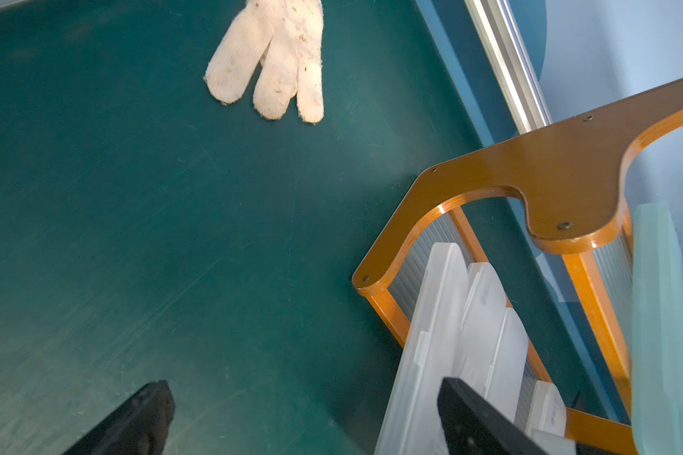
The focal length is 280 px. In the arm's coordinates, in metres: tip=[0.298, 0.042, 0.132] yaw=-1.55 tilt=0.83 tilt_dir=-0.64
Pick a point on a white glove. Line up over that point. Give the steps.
White glove: at (278, 23)
Spot straight below the gripper: (210, 328)
Offset right in the image ≈ 0.041 m
Offset up in the image ≈ 0.229 m
Image right, in the arm's axes = (cos(yaw), sin(yaw)) = (cos(-1.55), sin(-1.55)) = (0.021, -1.000)
Image up, in the arm's axes = (-sin(yaw), cos(yaw)) = (1.000, 0.021)
Move = offset right * image right + offset up * image up = 0.041 * (0.021, -1.000) + 0.229 * (1.000, 0.021) = (0.230, -0.036) m
Goal = tip + move = (0.298, 0.042) + (0.230, -0.036) = (0.528, 0.006) m
Distance to move = sqrt(0.230^2 + (-0.036)^2) = 0.233 m
Lined up before moving (within 0.02 m)? 0.233 >= 0.02, so no
